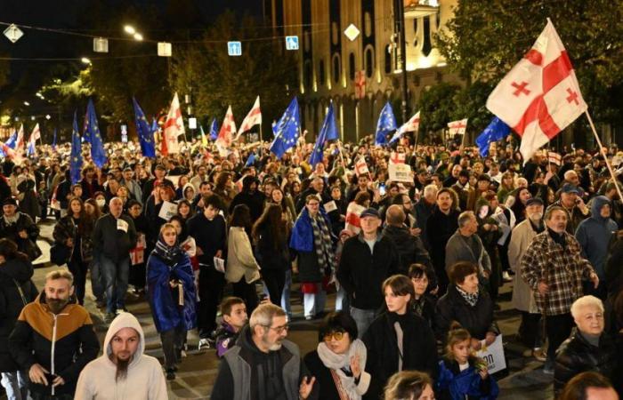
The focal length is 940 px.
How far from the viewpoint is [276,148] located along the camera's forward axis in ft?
69.7

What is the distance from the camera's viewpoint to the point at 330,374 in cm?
551

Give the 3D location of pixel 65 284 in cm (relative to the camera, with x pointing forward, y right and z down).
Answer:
(643, -169, 58)

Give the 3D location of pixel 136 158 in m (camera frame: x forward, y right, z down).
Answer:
(32.53, -6.07, -1.44)

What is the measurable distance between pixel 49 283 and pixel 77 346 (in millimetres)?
483

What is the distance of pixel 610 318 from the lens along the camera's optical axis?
7.97m

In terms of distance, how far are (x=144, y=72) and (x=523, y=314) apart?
2450 inches

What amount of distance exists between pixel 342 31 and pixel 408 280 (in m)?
55.5

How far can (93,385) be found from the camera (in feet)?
17.0

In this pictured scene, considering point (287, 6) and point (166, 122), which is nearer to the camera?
point (166, 122)

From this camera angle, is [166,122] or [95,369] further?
[166,122]

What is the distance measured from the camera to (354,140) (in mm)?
60406

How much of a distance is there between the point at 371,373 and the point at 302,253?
234 inches

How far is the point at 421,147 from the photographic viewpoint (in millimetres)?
32188

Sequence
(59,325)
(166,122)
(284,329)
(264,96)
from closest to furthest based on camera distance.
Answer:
(284,329)
(59,325)
(166,122)
(264,96)

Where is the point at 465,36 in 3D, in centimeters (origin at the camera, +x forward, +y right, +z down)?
(2764, 456, -485)

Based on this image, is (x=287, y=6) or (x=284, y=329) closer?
(x=284, y=329)

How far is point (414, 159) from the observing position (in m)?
25.0

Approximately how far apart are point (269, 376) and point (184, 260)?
455 centimetres

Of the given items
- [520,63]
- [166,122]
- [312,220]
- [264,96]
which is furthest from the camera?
[264,96]

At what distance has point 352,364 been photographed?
18.3 feet

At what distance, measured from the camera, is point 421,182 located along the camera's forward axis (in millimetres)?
16922

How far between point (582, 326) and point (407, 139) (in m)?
28.3
